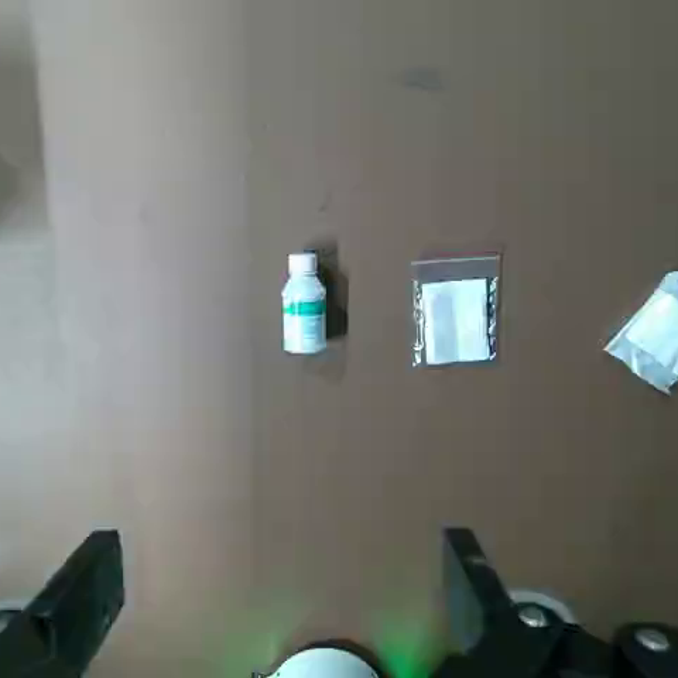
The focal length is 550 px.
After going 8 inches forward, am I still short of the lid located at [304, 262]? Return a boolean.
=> True
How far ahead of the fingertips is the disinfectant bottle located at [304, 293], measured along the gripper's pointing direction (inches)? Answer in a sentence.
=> The axial distance from the jaws to the disinfectant bottle located at [304, 293] is 15.9 inches.
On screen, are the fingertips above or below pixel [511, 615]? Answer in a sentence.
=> In the photo, the fingertips are above pixel [511, 615].
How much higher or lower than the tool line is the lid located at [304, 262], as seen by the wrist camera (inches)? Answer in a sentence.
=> Relative to where the jaws point in the wrist view, the lid located at [304, 262] is 3.5 inches up.
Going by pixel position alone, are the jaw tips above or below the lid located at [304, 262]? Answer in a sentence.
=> The jaw tips appear below the lid located at [304, 262] in the photo.
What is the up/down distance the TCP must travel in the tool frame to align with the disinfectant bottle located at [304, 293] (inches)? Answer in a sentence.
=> Relative to where the jaws point in the wrist view, the disinfectant bottle located at [304, 293] is 2.2 inches up.
